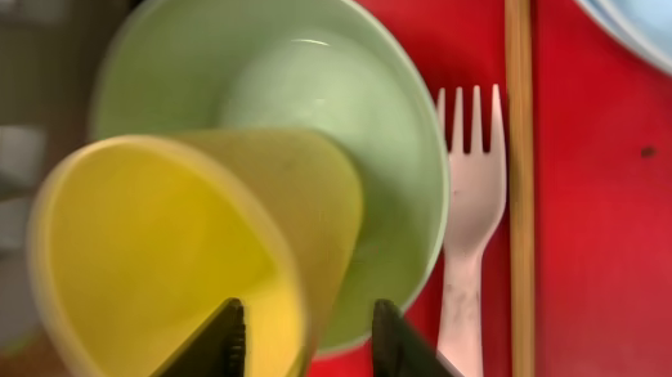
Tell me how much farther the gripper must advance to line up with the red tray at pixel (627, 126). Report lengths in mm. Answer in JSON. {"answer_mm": 47}
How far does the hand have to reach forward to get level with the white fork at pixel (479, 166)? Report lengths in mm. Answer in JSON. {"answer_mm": 56}
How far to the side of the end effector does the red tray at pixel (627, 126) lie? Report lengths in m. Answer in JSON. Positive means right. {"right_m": 0.096}
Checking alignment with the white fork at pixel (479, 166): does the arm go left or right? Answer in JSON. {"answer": "right"}
